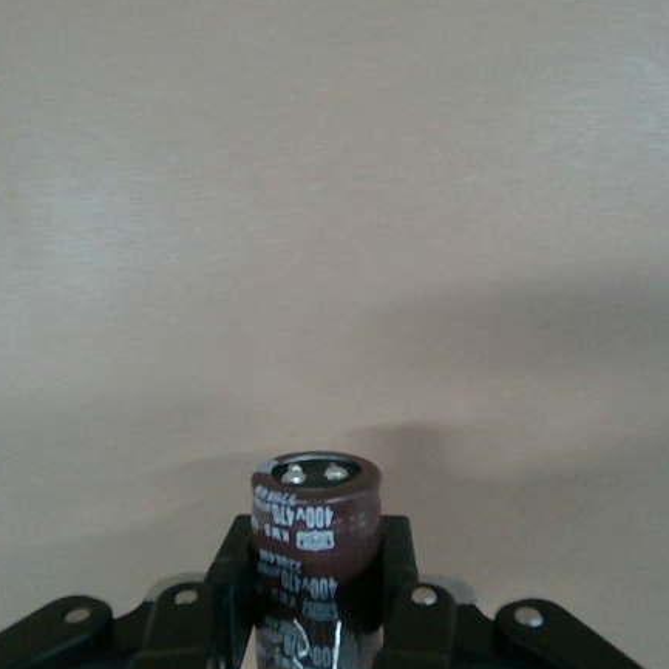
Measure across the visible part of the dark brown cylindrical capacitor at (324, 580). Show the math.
Real span ≈ 2.4 cm
Edge pixels: (257, 580), (362, 580)
Apparent span = 362 - 257 = 105 px
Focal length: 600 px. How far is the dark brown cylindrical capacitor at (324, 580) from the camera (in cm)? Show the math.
Depth = focal length · real span / apparent span = 600 · 2.4 / 105 = 13.7 cm
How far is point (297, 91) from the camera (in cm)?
18.7
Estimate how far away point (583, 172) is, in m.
0.189
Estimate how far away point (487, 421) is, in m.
0.198
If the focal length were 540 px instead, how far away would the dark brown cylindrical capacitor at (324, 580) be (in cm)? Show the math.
Depth = focal length · real span / apparent span = 540 · 2.4 / 105 = 12.3 cm
